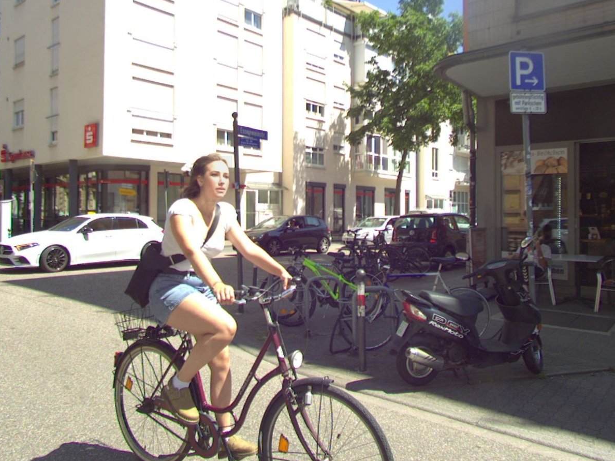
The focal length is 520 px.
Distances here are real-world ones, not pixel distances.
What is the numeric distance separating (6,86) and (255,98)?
11711 millimetres

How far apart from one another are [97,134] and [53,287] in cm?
915

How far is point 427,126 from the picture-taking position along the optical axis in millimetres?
26241

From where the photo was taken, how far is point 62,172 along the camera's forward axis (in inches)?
907

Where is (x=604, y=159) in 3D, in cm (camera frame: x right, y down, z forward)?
(457, -108, 807)

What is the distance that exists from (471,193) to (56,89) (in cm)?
3460

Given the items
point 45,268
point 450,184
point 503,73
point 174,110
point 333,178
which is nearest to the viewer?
point 503,73

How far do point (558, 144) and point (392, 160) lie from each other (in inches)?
1020

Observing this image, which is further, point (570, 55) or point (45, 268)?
point (45, 268)

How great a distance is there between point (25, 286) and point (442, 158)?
35.0 meters

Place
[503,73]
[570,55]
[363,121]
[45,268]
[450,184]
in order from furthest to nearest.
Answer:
[450,184], [363,121], [45,268], [503,73], [570,55]

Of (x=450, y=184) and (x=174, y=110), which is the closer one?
(x=174, y=110)

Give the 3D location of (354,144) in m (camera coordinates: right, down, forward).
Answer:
(2.62, -4.76, 28.93)

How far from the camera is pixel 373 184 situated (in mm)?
33732

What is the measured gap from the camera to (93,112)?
18.0m

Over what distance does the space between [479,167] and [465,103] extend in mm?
21859

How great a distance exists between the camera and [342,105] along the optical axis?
3118cm

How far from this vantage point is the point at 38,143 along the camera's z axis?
20.9 metres

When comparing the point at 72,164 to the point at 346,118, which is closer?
the point at 72,164

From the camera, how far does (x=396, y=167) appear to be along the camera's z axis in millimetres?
34338

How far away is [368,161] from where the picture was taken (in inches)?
1265

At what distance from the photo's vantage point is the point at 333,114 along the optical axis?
99.2 feet

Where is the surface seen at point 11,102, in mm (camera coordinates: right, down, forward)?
(-13464, -5672, 22732)
